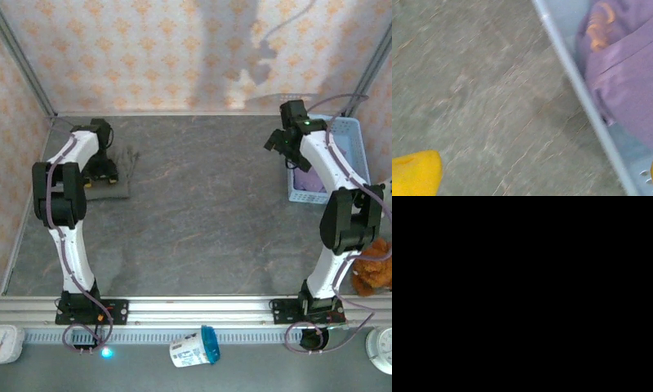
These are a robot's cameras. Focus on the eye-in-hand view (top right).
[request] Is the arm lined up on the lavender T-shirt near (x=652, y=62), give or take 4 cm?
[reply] no
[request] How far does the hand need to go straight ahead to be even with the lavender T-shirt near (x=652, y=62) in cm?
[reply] 8.2
